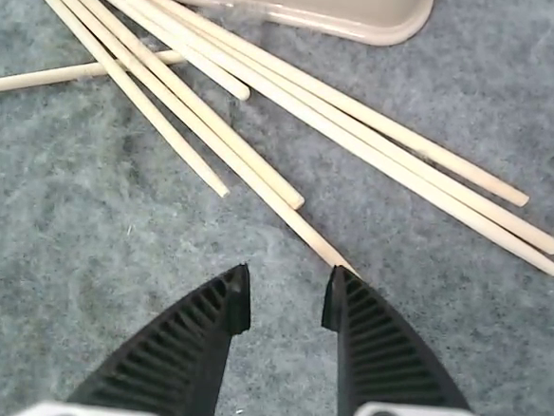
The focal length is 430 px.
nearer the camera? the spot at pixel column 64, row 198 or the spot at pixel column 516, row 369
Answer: The spot at pixel column 516, row 369
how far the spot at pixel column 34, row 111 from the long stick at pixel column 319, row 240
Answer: 13 centimetres
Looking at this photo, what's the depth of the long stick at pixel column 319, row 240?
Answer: 16 centimetres
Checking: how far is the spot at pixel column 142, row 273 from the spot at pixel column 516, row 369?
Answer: 14 centimetres
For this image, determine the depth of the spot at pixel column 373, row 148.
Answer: 16 centimetres
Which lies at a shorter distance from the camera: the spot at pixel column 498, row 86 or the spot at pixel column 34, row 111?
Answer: The spot at pixel column 498, row 86
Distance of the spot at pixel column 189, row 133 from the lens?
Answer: 17 centimetres
